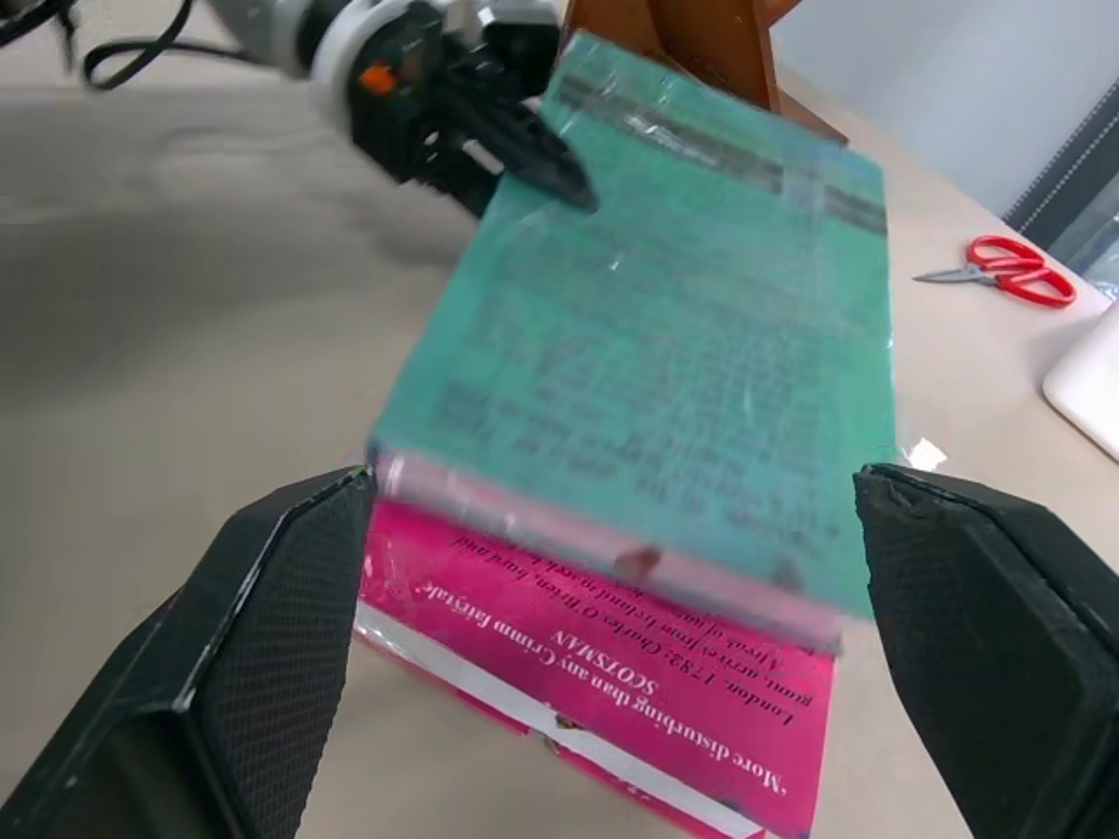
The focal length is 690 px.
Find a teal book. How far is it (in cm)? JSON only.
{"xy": [654, 374], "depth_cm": 21.8}
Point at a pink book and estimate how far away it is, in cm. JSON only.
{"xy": [689, 708], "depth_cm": 20.2}
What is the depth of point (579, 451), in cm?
19.7
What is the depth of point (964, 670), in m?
0.072
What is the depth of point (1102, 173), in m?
0.709
